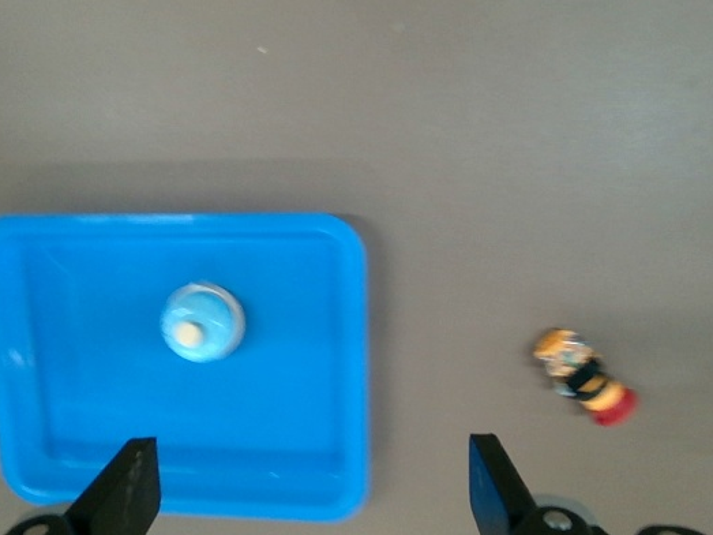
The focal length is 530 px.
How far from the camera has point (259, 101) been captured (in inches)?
16.54

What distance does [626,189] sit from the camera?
408 mm

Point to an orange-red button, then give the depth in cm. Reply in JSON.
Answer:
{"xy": [584, 378], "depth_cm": 40.9}

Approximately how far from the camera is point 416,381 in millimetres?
453

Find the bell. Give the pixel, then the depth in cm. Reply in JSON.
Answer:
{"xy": [202, 324], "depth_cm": 41.8}

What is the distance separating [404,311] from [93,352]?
11.11 inches

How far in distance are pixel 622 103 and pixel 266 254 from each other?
0.991ft

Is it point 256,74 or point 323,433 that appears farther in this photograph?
point 323,433

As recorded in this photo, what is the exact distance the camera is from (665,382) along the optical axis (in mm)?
435

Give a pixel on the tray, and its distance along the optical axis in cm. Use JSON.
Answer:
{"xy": [318, 374], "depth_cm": 45.7}

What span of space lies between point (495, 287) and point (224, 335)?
0.732ft

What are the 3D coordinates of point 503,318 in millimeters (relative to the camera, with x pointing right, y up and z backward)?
(121, -42, -436)

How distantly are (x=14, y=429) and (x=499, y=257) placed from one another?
457 mm

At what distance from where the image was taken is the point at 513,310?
43.4 cm

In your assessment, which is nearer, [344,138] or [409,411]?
[344,138]

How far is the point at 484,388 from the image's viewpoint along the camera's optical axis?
0.449 metres

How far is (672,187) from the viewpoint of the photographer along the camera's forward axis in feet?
1.330

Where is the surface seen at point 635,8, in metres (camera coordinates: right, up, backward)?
(0.206, 0.191, -0.384)

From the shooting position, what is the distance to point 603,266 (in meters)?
0.421
